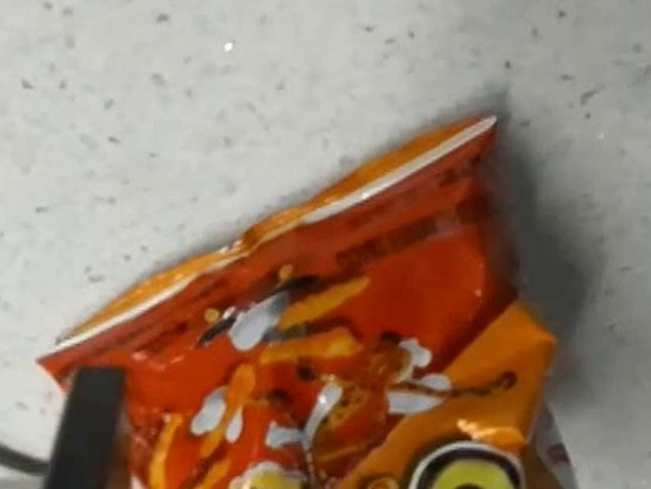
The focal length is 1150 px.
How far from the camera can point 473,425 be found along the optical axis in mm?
237

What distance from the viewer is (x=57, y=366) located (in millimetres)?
272

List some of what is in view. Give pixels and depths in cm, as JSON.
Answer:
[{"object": "orange Crunchy snack bag", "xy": [350, 396], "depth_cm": 24.4}]

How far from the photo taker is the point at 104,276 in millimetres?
278

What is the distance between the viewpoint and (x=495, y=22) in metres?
0.252

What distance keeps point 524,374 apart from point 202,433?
0.228 feet

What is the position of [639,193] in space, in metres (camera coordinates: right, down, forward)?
(0.071, -0.012, 0.270)

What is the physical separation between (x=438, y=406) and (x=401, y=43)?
7.8 cm

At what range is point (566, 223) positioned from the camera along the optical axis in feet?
0.897

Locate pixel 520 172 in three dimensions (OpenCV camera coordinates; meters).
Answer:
(0.044, -0.016, 0.267)

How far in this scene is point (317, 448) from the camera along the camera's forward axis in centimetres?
24.1

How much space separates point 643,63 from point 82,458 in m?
0.172

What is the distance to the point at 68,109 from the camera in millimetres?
258

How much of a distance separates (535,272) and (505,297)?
3.6 cm

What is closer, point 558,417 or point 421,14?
point 421,14

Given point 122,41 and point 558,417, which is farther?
point 558,417

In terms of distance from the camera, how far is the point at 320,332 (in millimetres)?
244
